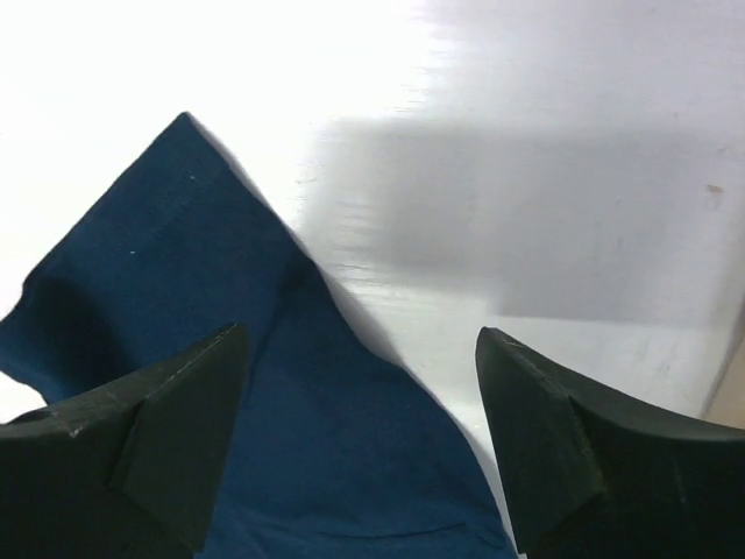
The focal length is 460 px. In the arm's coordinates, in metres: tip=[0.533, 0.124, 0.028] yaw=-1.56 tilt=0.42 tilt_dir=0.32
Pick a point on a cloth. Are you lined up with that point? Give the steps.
Cloth: at (350, 465)
Where the gripper would land: (372, 303)
Error right in the picture ≈ -0.010 m
Error up in the picture ≈ -0.088 m
Picture right, in the arm's axes = (cos(yaw), sin(yaw)) = (cos(-1.56), sin(-1.56)) = (0.011, -1.000)
Picture up, in the arm's axes = (-sin(yaw), cos(yaw)) = (1.000, 0.011)
Move = error right * picture right + error up * picture up = -0.010 * (0.011, -1.000) + (-0.088) * (1.000, 0.011) = (-0.088, 0.009) m
New position = tip + move = (0.533, 0.124) + (-0.088, 0.009) = (0.445, 0.133) m
Distance to move = sqrt((-0.088)^2 + 0.009^2) = 0.088 m
Lined up (within 0.02 m)? 0.088 >= 0.02, so no
